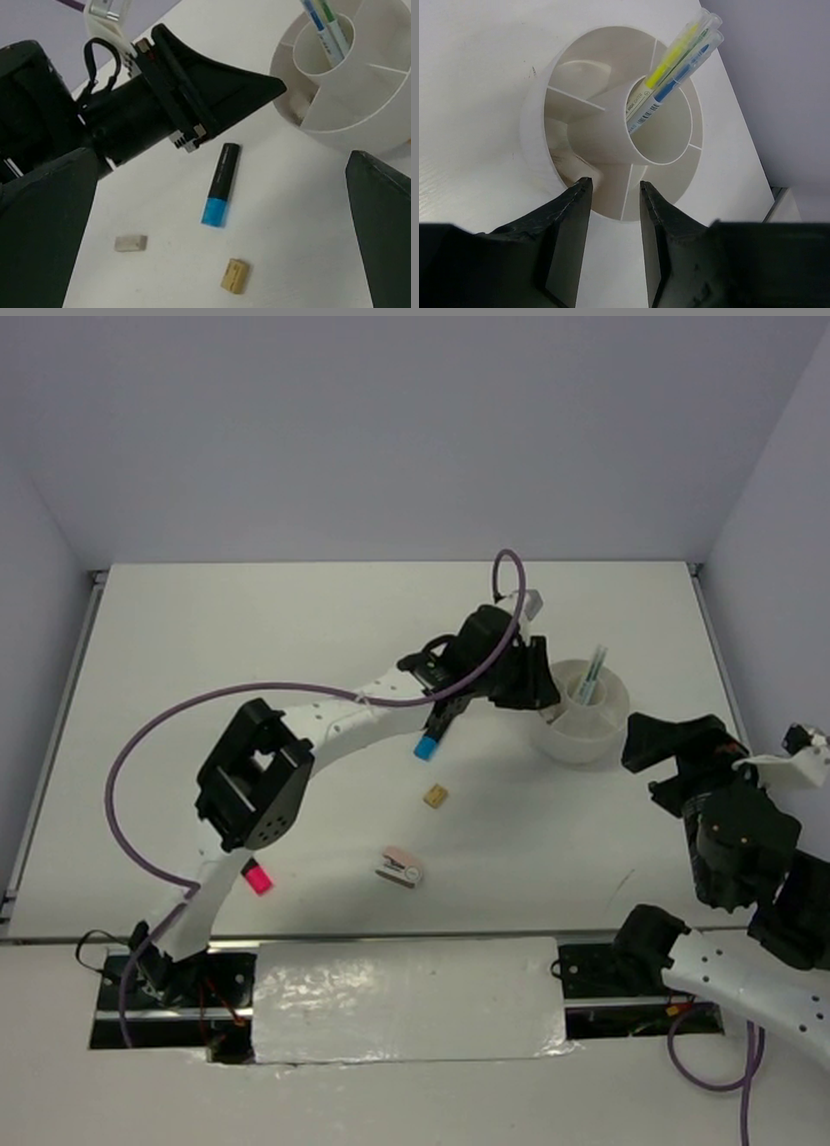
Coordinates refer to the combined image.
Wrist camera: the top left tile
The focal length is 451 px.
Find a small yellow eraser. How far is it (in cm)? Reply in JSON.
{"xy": [235, 275], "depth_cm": 48.6}
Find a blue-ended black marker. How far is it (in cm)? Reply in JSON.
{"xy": [221, 185], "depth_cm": 54.6}
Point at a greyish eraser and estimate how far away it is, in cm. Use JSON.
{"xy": [130, 243], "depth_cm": 61.7}
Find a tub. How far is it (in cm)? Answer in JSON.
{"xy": [358, 79], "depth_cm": 38.8}
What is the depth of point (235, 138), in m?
0.583
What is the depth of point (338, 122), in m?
0.418
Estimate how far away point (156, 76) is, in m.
0.332
